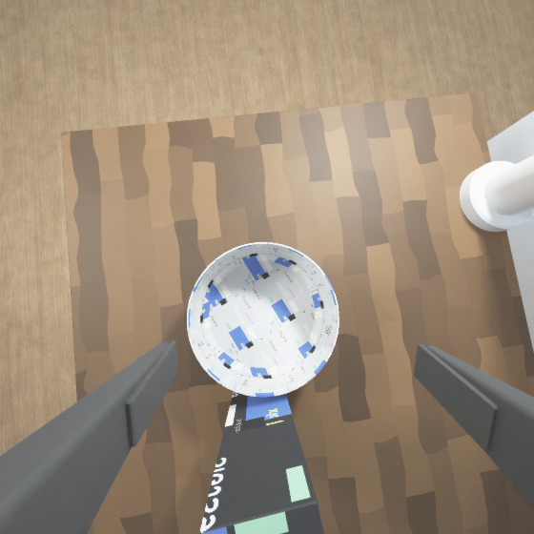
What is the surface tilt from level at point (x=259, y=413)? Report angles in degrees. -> 90
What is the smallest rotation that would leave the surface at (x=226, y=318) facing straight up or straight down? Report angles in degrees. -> 0
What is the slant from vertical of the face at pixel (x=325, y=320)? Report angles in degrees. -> 13
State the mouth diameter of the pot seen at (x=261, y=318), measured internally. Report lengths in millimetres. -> 150
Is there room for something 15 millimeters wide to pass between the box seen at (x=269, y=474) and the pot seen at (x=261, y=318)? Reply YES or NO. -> NO
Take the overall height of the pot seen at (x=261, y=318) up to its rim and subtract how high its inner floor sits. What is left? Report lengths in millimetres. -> 56
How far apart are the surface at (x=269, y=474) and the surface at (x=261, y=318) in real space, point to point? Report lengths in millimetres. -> 171
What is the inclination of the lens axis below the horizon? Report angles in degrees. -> 84
